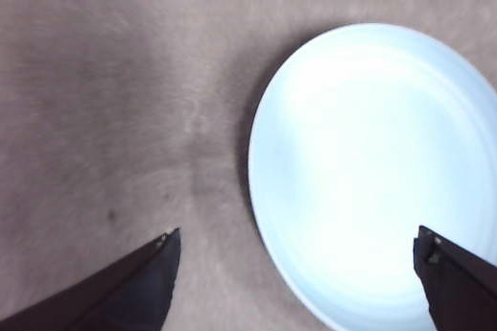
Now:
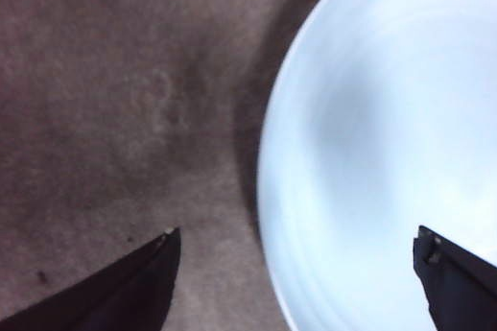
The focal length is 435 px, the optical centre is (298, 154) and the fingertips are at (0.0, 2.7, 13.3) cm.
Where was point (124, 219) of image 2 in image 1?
[164, 182]
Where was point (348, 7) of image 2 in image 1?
[298, 73]
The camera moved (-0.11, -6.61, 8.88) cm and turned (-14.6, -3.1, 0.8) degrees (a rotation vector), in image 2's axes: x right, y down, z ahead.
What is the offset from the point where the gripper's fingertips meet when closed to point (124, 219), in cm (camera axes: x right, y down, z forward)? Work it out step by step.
In image 1: (164, 182)
Lens distortion: small
With the camera's turn undone = (164, 182) rotated by (14.6, 3.1, -0.8) degrees = (187, 72)
Shift in y = 72 − 219 = -147 px
Pixels from centre = 72 − 154 = -82 px
Depth = (focal length × move down − pixels from centre × move ahead) ÷ shift = (435 × (-6.61) − (-82) × 8.88) ÷ (-147) = (-2875.35 − (-728.16)) ÷ (-147) = -2147.19 ÷ (-147) = 14.6 cm
Right of the camera = (x − centre x) × depth ÷ focal length = (124 − 298) × 14.6 ÷ 435 = -5.8 cm
Down from the camera = (y − centre y) × depth ÷ focal length = (219 − 154) × 14.6 ÷ 435 = 2.2 cm
From the fingertips = (right, down, depth) − fingertips = (-5.8, 2.2, 14.6) − (0.0, 2.7, 13.3) = (-5.8, -0.5, 1.3) cm
Between the fingers? no
